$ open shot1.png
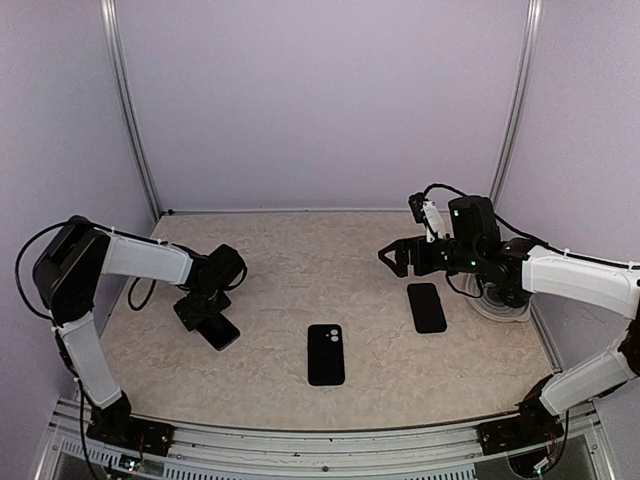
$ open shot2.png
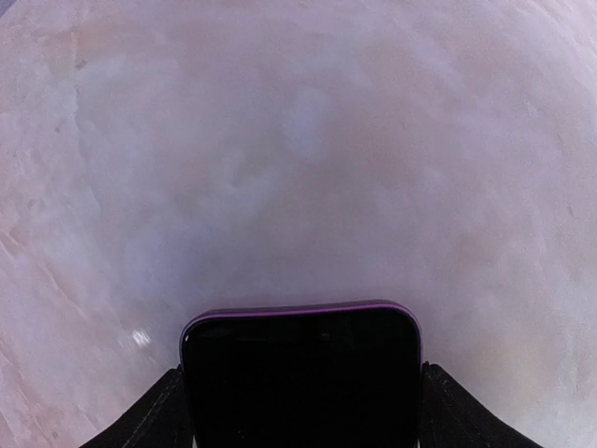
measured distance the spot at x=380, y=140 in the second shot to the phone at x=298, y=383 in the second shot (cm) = 8.0
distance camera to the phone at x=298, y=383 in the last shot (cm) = 9.1
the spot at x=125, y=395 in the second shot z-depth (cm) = 9.6
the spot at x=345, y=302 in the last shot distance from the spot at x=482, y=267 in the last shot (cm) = 4.9
